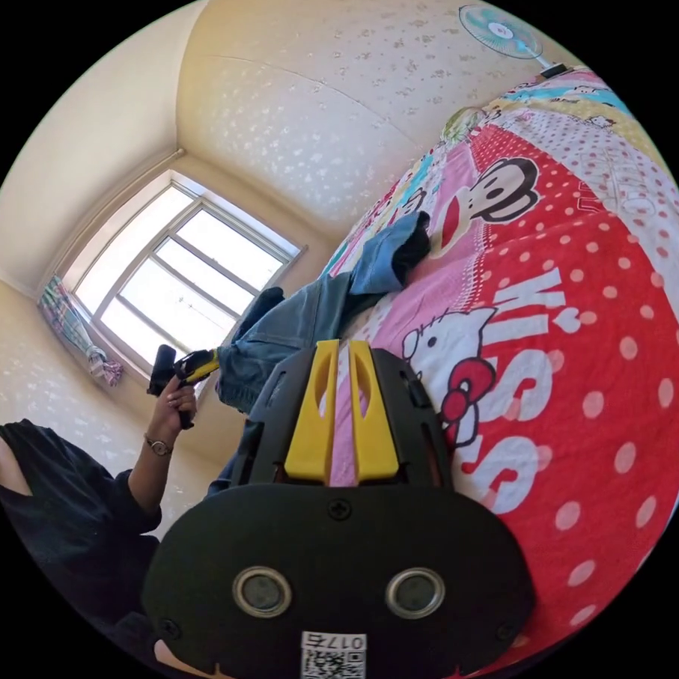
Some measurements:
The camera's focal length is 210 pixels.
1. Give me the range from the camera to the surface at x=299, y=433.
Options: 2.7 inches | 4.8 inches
2.7 inches
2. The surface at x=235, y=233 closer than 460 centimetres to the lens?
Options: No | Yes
Yes
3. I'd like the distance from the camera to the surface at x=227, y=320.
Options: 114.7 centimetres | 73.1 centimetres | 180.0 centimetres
180.0 centimetres
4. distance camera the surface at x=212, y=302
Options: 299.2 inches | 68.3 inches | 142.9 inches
68.3 inches
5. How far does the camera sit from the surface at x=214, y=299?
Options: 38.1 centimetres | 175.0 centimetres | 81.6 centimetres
175.0 centimetres
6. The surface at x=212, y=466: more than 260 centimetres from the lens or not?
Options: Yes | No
No
